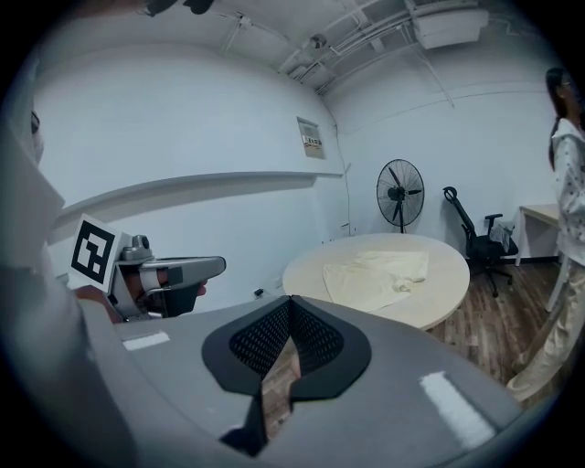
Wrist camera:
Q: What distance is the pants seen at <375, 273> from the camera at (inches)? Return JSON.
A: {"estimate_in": 20.5}
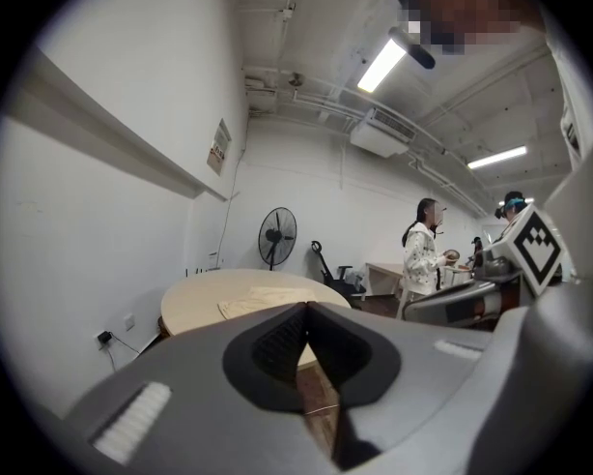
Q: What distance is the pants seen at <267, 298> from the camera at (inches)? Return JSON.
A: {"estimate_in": 27.6}
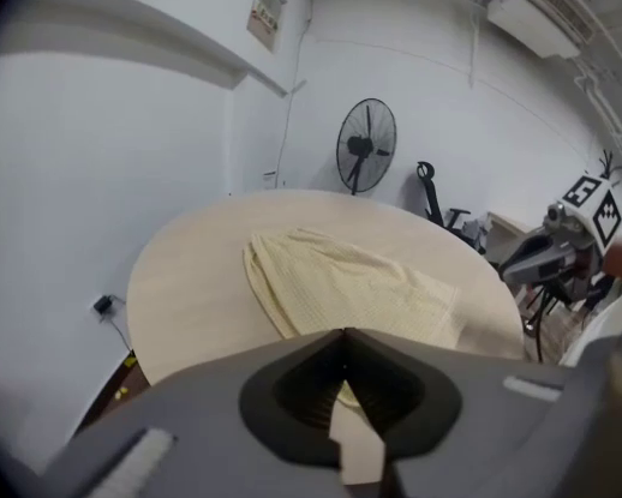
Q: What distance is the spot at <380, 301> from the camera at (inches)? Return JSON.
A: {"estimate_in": 10.4}
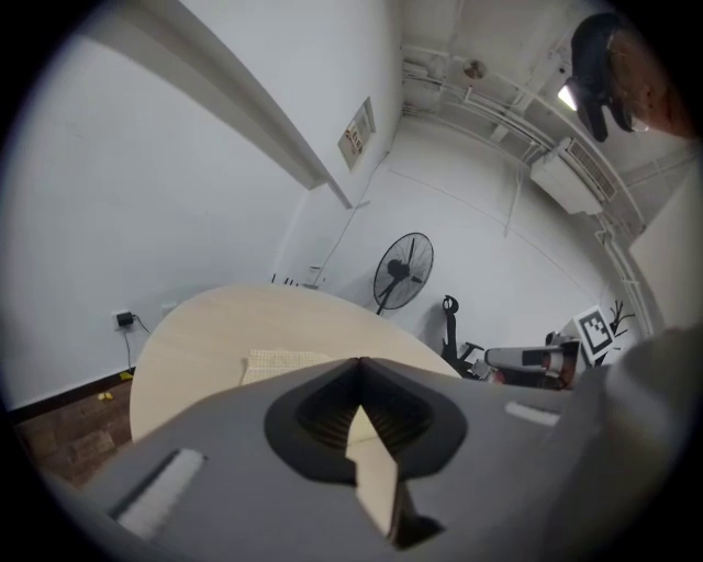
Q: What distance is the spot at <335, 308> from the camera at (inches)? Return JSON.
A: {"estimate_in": 29.4}
